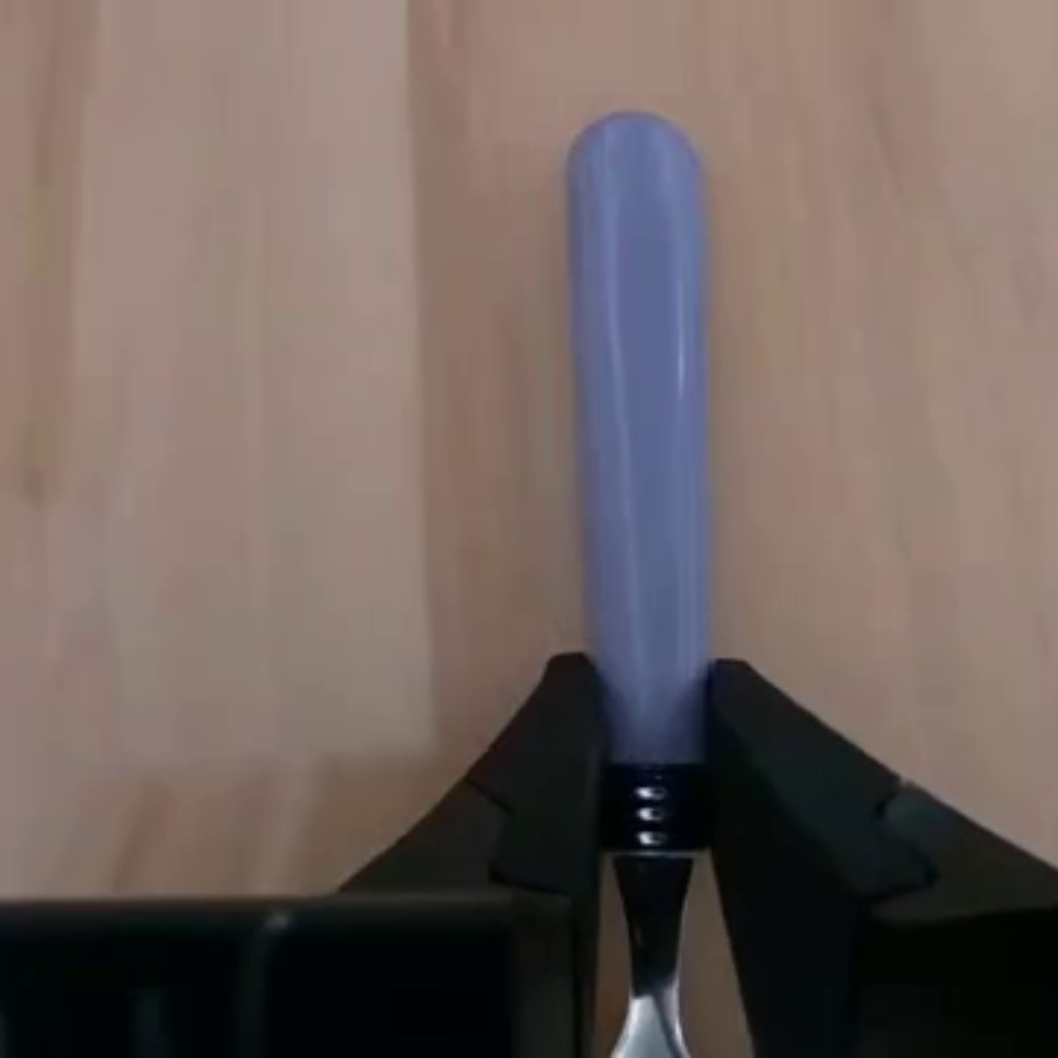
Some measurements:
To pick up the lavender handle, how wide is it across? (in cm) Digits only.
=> 1.4
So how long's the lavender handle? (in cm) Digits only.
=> 7.6
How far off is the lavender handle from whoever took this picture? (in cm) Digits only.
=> 11.1
